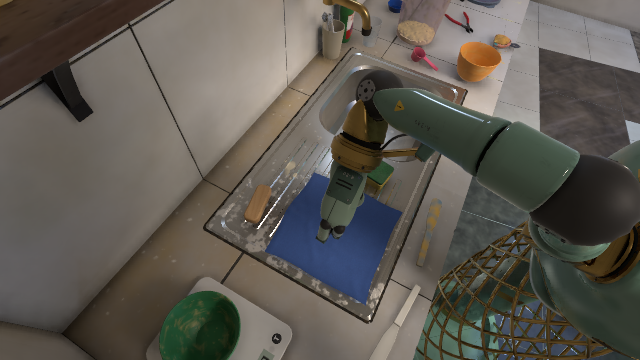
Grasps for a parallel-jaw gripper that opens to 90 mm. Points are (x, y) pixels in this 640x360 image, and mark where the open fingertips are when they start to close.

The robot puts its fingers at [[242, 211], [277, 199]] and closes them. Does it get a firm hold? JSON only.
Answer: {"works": true}

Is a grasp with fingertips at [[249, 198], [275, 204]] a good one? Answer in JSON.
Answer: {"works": true}

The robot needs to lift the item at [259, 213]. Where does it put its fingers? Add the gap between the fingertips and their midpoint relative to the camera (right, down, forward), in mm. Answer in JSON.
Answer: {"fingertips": [[246, 202], [273, 209]], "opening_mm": 68, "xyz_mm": [-141, 61, 741]}

